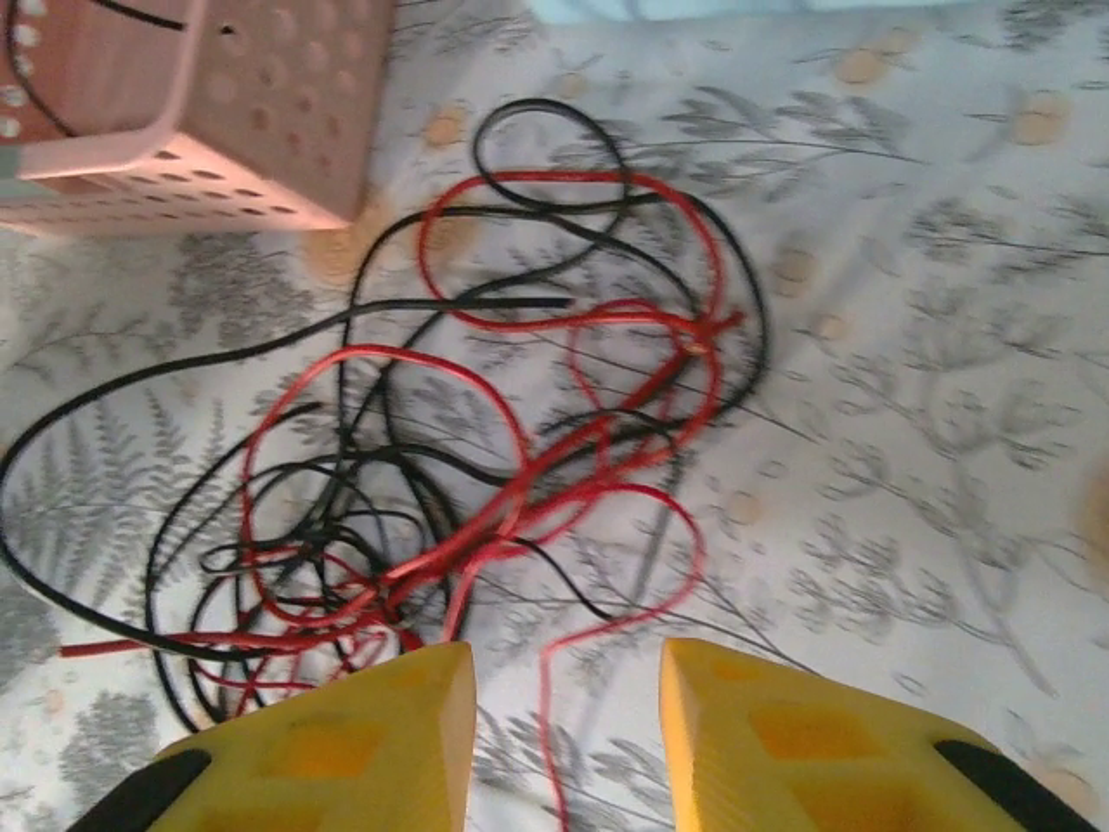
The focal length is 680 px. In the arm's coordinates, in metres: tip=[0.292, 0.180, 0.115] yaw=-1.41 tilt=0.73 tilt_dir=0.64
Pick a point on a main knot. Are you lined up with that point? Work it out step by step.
Main knot: pixel (520, 491)
Where the gripper would land if lowered vertically: (704, 608)
Offset right in the image ≈ -0.047 m
Offset up in the image ≈ 0.033 m
Image right, in the arm's axes = (cos(yaw), sin(yaw)) = (cos(-1.41), sin(-1.41)) = (0.160, -0.987)
Image up, in the arm's axes = (-sin(yaw), cos(yaw)) = (0.987, 0.160)
Move = offset right × image right + offset up × image up = -0.047 × (0.160, -0.987) + 0.033 × (0.987, 0.160) = (0.025, 0.052) m
Target = tip + move = (0.292, 0.180) + (0.025, 0.052) = (0.317, 0.232) m
Distance to move = √(0.025² + 0.052²) = 0.058 m
Lined up (within 0.02 m)? 0.058 ≥ 0.02, so no
